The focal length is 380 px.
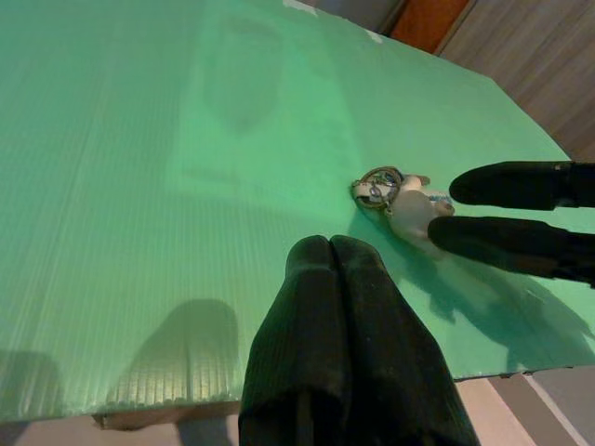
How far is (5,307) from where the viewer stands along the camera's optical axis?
0.13m

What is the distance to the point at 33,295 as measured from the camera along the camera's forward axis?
13.1cm

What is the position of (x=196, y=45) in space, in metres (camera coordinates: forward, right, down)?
(0.289, -0.081, -0.136)

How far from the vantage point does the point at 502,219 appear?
7.24 inches

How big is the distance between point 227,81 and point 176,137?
82 millimetres

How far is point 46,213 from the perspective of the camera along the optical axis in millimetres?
153

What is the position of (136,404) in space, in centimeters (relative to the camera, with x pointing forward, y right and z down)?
(12.2, -5.4, 5.9)

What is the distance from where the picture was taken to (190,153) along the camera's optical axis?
0.21m

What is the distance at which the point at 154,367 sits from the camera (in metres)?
0.13

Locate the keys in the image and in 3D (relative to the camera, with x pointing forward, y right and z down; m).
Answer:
[395,194], at (0.229, 0.056, -0.017)

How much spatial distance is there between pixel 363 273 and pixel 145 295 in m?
0.10

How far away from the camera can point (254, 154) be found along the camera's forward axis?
0.751ft

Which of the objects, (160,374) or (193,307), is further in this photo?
(193,307)

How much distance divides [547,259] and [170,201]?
17.6 centimetres

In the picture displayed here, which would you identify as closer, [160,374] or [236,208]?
[160,374]

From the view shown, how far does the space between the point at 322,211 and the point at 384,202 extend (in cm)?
4.0

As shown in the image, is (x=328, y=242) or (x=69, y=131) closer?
(x=328, y=242)

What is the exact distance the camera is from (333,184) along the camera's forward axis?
0.24 meters
